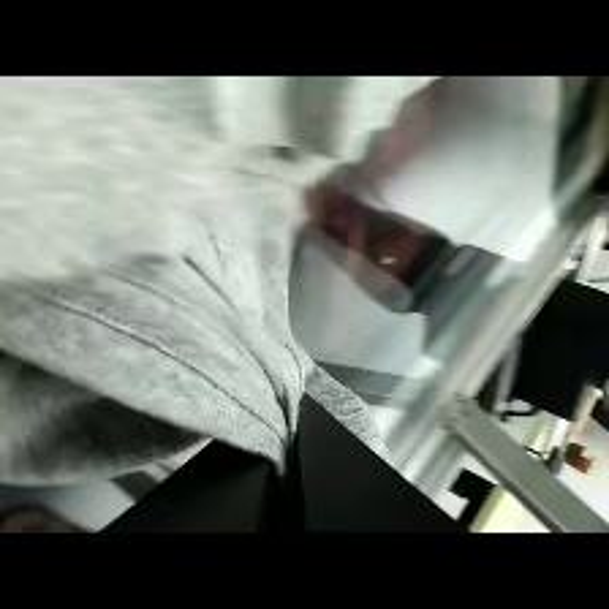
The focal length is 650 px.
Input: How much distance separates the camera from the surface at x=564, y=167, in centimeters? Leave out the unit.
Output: 56.6
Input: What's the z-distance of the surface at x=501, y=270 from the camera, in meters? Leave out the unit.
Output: 0.544
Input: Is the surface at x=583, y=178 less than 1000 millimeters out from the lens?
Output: yes
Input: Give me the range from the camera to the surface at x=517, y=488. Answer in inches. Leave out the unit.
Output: 19.6
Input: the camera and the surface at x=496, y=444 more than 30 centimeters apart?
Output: yes
